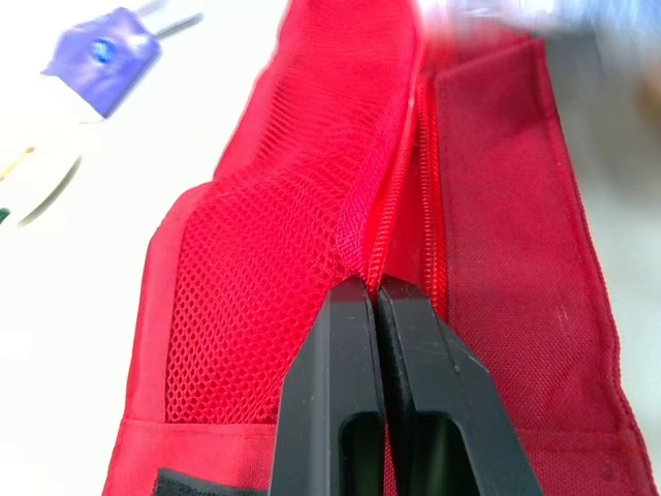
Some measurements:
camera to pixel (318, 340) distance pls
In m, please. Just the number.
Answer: 0.068
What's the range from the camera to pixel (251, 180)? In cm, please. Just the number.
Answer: 15.6
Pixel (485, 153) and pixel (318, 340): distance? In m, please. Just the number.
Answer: 0.107
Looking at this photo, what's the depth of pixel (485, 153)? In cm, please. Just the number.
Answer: 14.3
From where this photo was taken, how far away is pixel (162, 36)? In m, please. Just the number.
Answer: 0.424
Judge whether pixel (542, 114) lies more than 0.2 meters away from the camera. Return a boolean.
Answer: False
